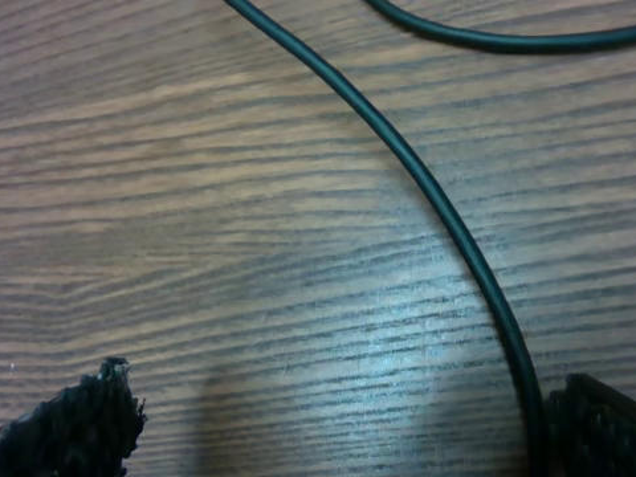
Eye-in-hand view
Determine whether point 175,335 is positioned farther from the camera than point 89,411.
yes
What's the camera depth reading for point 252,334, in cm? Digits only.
12.7
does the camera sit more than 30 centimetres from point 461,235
no
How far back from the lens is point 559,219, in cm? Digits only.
11.1
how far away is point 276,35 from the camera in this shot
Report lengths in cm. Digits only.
12.2
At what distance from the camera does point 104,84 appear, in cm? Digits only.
17.7
